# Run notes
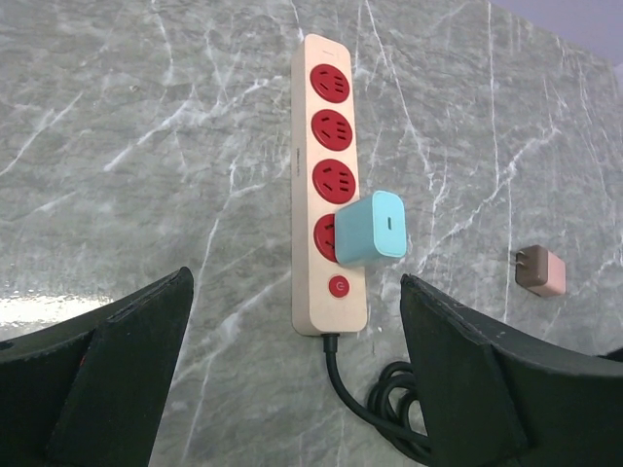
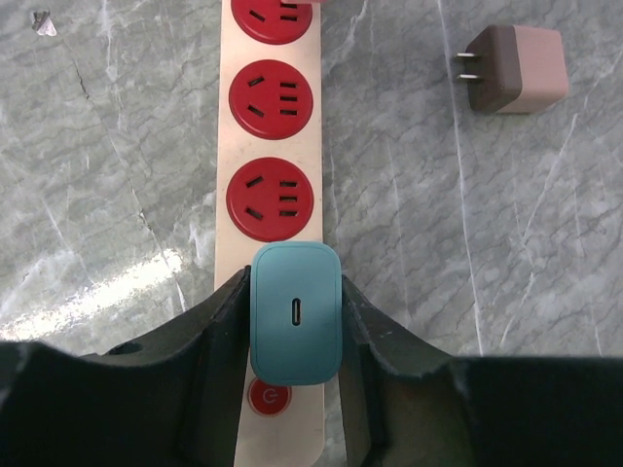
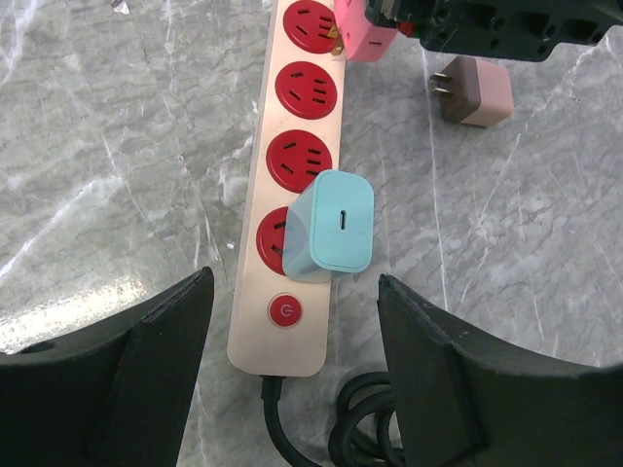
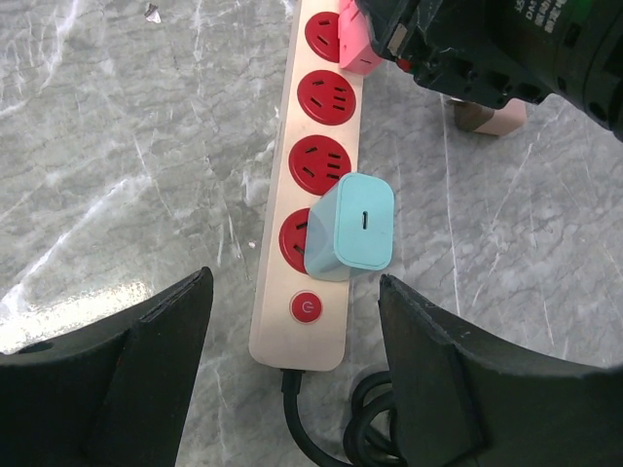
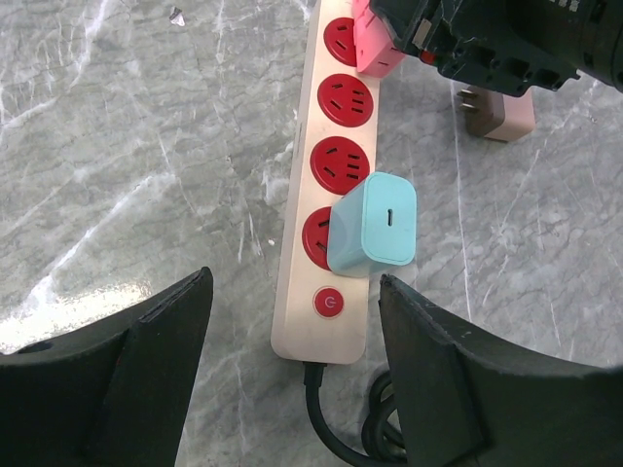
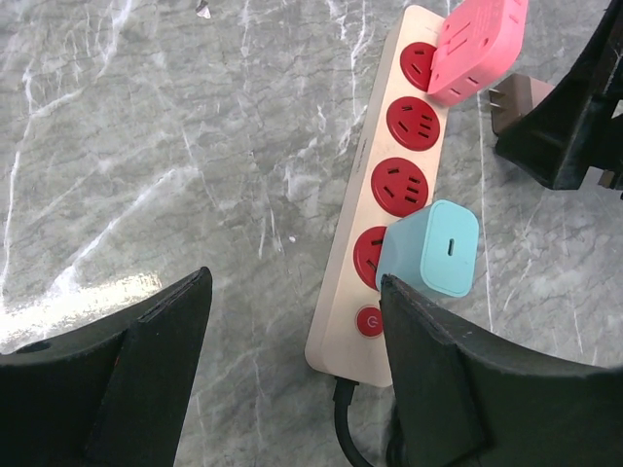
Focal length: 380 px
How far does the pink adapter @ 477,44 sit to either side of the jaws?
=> 9.5 cm to the right, more or less.
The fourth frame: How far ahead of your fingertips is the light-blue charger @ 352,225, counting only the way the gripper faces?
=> It's 2.8 cm.
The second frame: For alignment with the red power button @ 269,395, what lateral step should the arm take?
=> Around 1.0 cm to the left.
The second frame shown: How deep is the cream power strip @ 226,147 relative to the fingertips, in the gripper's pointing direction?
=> Around 5.0 cm forward.
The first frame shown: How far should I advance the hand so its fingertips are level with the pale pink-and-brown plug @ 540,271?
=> Something like 13.3 cm.
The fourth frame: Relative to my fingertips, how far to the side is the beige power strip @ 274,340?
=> Looks like 1.2 cm to the left.
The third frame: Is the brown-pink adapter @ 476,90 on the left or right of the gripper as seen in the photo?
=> From what I can see, right.
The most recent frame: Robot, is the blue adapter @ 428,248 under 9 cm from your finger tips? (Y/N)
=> Y
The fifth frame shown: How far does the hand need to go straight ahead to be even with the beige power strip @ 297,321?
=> Looks like 0.7 cm.
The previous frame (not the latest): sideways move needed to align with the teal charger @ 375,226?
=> It comes to 3.4 cm to the right.
